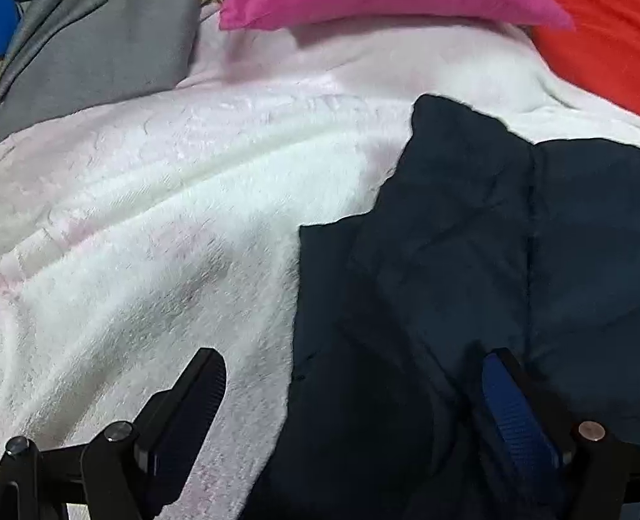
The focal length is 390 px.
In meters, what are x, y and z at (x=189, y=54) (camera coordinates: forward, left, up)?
(0.395, 0.162, 0.244)

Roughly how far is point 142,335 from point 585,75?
694 mm

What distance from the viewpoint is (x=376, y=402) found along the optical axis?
11.3 centimetres

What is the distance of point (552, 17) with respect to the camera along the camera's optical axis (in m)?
0.330

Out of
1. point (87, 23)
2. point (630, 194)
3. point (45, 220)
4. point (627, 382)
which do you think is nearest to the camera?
point (627, 382)

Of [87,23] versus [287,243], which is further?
[87,23]

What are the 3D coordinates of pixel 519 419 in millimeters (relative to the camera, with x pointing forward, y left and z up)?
(79, -48, -39)

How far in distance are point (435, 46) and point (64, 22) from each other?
45.8 centimetres

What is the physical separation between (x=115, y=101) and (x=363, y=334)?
38.7cm

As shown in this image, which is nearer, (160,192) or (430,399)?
(430,399)

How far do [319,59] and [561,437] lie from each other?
0.425 metres

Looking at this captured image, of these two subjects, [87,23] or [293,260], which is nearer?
[293,260]

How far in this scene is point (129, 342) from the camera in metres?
0.176

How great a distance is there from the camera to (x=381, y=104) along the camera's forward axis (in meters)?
0.351

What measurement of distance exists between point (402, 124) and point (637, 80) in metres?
0.527

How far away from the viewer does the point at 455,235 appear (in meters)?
0.151

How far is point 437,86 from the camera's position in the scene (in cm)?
37.3

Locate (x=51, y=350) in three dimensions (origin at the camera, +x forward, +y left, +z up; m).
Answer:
(0.167, 0.147, -0.049)

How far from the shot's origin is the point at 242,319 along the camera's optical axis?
0.189 meters

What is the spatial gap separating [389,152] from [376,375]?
211 millimetres

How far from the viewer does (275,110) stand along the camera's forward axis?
32.7 cm

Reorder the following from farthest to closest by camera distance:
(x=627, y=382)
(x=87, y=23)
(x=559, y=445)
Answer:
(x=87, y=23)
(x=627, y=382)
(x=559, y=445)

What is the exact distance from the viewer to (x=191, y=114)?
12.99 inches
